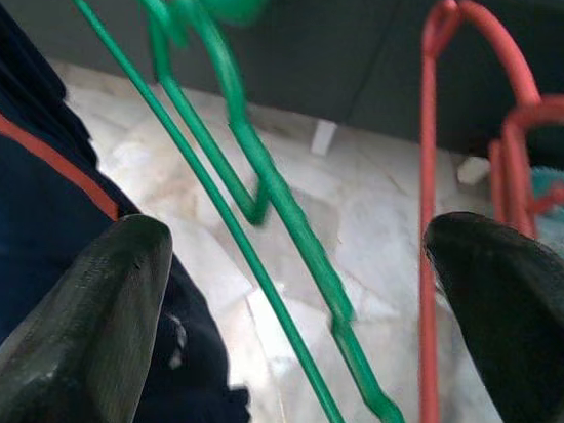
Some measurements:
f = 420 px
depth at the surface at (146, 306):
79 mm
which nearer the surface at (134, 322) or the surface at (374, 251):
the surface at (134, 322)
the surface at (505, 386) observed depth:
75 mm
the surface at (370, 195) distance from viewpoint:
990 mm
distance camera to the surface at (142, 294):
77 mm
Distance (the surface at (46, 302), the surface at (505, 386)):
79 mm
